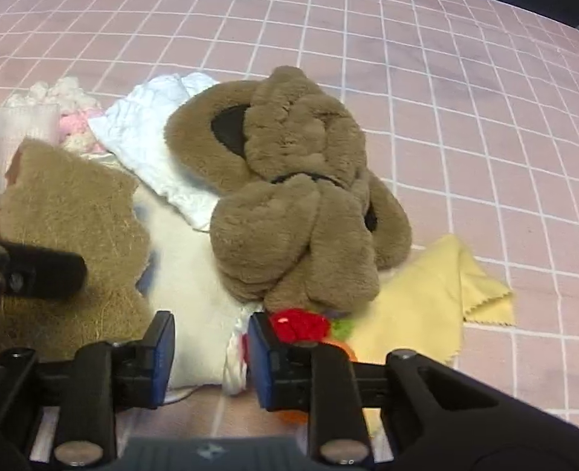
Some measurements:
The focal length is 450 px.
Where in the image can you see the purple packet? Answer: I can't spot any purple packet.
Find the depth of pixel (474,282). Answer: 9.0 inches
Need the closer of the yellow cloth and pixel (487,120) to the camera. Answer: the yellow cloth
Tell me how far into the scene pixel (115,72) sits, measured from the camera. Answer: 12.5 inches
